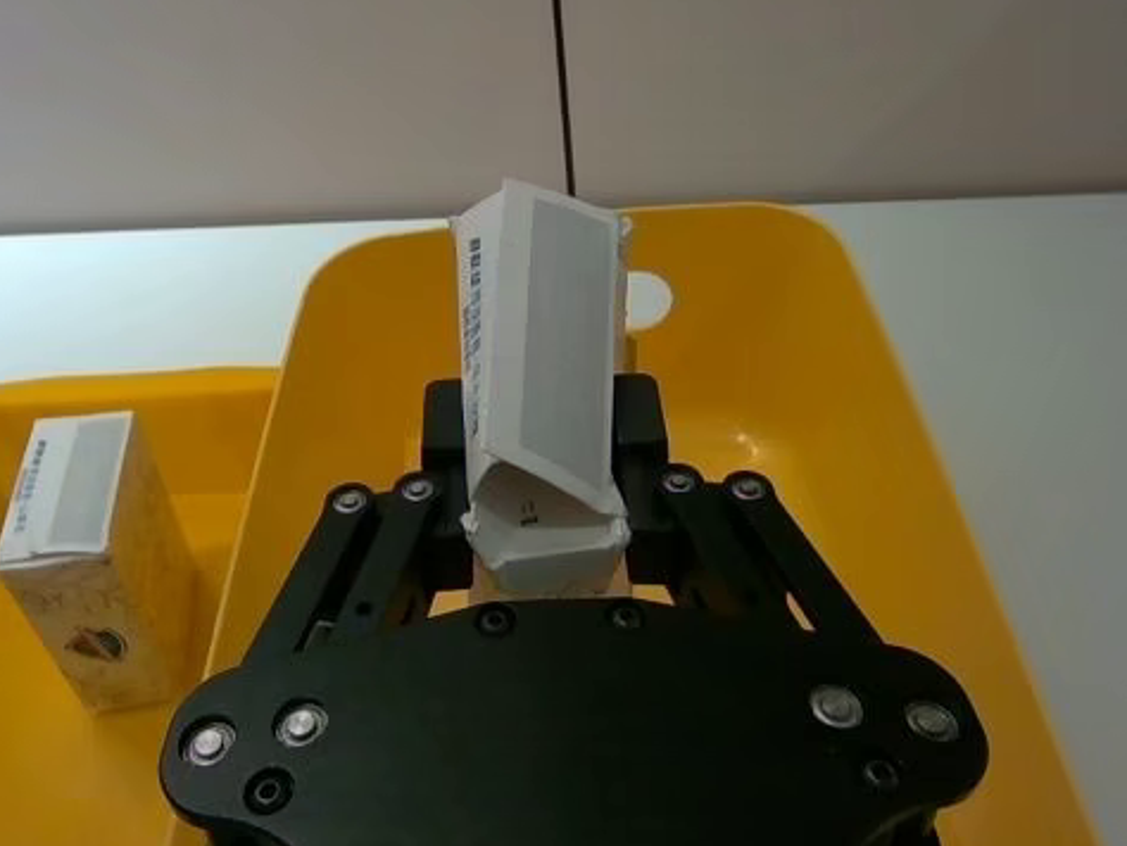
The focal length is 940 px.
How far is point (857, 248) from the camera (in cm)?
52.4
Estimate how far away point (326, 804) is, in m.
0.098
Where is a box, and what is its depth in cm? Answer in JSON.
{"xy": [96, 564], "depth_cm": 29.2}
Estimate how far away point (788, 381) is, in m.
0.394
